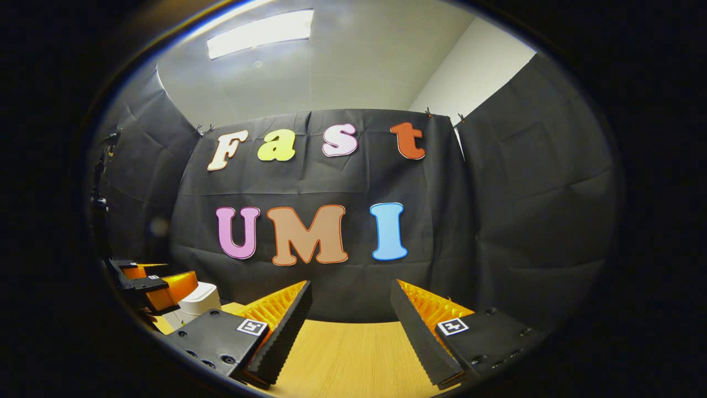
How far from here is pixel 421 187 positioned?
2.661 feet

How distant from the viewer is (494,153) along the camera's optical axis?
2.047ft

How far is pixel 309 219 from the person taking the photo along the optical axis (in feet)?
2.670

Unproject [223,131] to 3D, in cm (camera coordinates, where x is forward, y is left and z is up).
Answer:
(95.8, 90.6, 69.8)

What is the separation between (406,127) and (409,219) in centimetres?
59.0

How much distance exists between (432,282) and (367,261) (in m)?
0.335

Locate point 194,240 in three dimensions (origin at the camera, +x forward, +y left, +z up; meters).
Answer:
(0.800, 0.938, -0.169)

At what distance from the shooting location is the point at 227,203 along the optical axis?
834 mm

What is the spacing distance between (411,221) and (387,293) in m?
0.391

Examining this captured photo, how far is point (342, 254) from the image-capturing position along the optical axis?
0.787m

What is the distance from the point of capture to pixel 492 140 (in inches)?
24.13

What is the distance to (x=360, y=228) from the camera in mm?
802

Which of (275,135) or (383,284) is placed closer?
(383,284)

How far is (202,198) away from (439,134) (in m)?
1.480

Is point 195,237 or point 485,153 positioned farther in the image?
point 195,237

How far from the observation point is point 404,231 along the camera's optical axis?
78.4 cm

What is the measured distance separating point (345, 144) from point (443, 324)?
3.103 feet

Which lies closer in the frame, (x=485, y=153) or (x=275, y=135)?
(x=485, y=153)

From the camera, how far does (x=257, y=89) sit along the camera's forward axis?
1.389m

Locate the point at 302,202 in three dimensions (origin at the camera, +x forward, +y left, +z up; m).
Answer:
(0.828, 0.211, 0.076)

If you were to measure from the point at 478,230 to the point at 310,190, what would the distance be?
2.835ft
